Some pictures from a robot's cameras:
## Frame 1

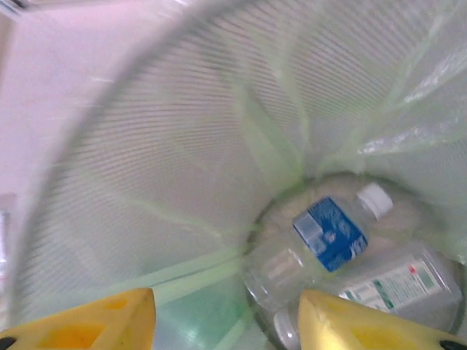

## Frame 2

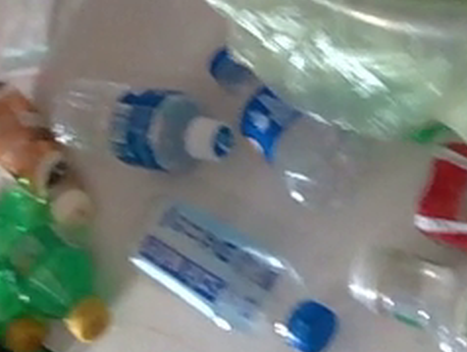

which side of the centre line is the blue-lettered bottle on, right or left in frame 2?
left
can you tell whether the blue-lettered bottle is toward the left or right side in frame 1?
right
